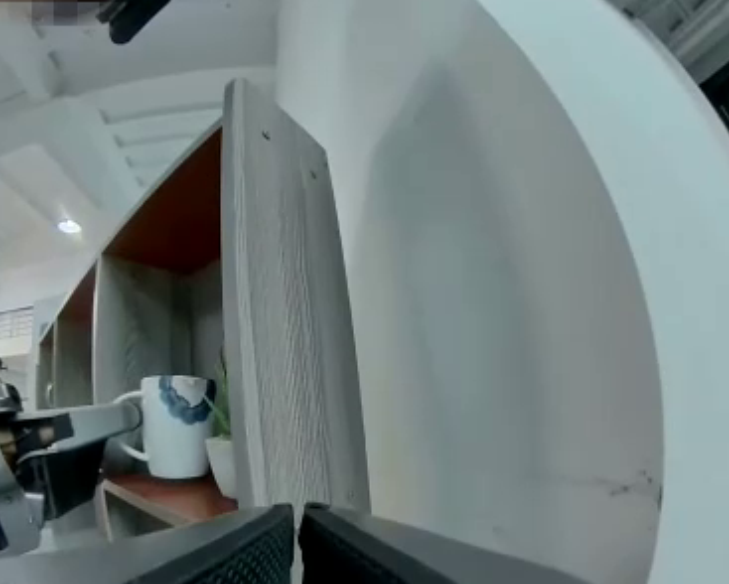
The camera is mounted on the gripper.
### Could you work out the distance between the spot at <396, 163> and the spot at <128, 193>? Use mm.
Roughly 2466 millimeters

### How much distance separates the camera from the spot at <396, 163>? Use mm.
Roughly 266 millimeters

### what's the real distance the spot at <324, 394> to the spot at <191, 455>
Use mm.
Roughly 149 millimeters

